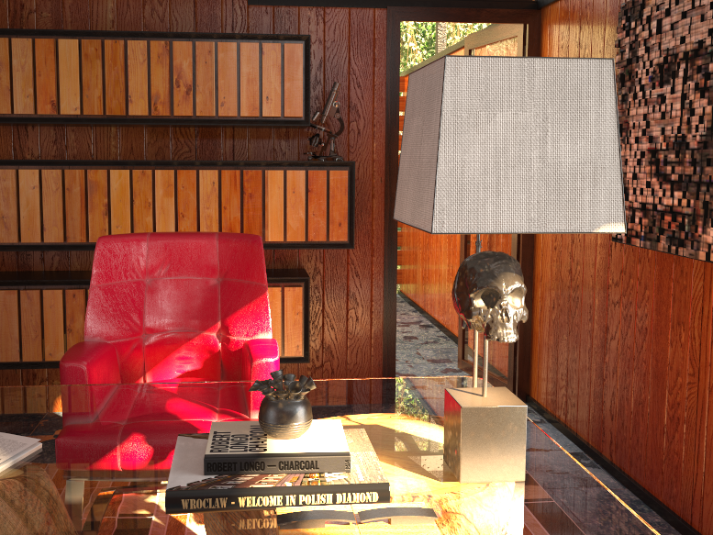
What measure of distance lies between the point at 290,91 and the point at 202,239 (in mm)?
997

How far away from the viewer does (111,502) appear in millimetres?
1355

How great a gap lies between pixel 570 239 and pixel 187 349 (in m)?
1.77

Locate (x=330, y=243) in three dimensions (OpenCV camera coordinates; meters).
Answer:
(-0.11, -0.11, 3.62)

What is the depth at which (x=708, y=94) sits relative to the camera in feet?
8.03

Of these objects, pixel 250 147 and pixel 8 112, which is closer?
pixel 8 112

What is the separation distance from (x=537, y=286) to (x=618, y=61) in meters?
1.33

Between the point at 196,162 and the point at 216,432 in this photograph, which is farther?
the point at 196,162

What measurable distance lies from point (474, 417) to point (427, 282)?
491 centimetres

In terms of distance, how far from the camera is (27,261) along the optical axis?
12.2 feet

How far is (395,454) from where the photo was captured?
1601 mm

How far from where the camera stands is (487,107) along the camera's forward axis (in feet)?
4.15

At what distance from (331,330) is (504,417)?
2535mm

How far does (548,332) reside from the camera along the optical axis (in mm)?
3879

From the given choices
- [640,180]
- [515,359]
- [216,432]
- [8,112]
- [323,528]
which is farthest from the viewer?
[515,359]

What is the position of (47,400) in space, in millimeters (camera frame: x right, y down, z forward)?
(-734, 316, 1914)

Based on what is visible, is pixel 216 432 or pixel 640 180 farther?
pixel 640 180

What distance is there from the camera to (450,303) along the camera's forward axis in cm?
566

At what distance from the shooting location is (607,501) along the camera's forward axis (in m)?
1.40

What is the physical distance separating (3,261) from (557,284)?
255 centimetres

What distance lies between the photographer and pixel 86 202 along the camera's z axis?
3.44 m

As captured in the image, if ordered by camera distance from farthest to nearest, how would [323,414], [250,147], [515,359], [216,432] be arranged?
[515,359], [250,147], [323,414], [216,432]

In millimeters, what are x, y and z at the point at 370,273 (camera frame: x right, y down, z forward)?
(66, 31, 3954)
